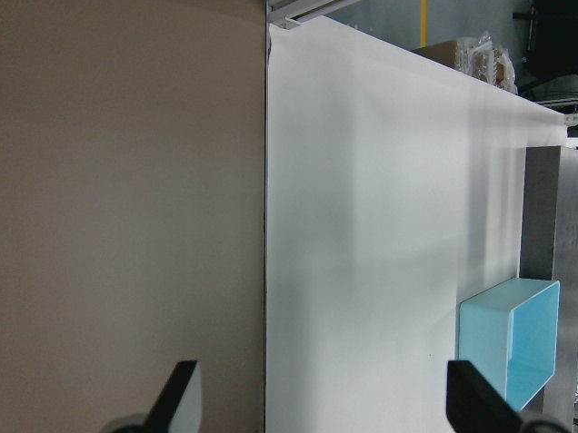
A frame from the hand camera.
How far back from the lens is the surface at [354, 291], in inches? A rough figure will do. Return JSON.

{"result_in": 25}

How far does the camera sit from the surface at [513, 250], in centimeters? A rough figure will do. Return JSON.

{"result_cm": 102}

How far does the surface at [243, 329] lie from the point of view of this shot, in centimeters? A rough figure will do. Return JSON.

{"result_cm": 50}

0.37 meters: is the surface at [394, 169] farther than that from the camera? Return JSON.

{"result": true}

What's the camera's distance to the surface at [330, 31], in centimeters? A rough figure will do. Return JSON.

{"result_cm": 59}

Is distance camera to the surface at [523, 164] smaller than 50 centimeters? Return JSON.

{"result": false}

